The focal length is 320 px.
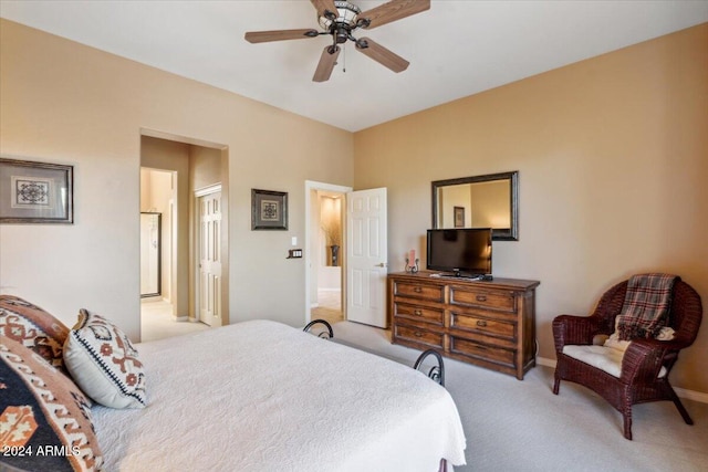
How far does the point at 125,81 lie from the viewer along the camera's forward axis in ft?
10.0

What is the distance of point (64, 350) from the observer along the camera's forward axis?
1214 mm

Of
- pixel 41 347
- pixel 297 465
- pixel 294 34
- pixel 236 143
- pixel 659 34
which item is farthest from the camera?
pixel 236 143

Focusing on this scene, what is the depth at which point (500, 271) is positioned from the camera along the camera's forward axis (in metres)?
3.71

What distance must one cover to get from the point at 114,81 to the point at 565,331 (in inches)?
183

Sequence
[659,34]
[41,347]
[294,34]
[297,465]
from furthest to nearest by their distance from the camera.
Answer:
[659,34]
[294,34]
[41,347]
[297,465]

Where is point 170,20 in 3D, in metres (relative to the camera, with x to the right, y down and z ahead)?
(-1.44, -1.70, 2.54)

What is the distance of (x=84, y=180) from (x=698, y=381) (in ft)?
17.8

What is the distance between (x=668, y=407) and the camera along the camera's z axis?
8.30 feet

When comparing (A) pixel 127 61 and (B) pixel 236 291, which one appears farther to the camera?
(B) pixel 236 291

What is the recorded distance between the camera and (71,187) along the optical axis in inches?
109

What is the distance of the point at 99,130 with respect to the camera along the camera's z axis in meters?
2.92

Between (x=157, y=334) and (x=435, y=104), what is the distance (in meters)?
4.82

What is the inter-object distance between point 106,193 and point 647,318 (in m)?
4.73

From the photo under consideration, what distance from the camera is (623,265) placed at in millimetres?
2939

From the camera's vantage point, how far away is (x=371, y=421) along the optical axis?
120 centimetres

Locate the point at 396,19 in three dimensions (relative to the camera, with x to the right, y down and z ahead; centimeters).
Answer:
(27, -137, 205)

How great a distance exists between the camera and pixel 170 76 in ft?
11.0

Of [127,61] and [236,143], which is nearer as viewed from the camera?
[127,61]

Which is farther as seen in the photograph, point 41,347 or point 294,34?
point 294,34

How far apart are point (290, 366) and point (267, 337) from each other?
0.55 meters

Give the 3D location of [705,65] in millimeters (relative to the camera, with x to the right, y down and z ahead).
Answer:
(2819, -1367, 2594)

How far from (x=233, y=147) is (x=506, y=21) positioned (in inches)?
118
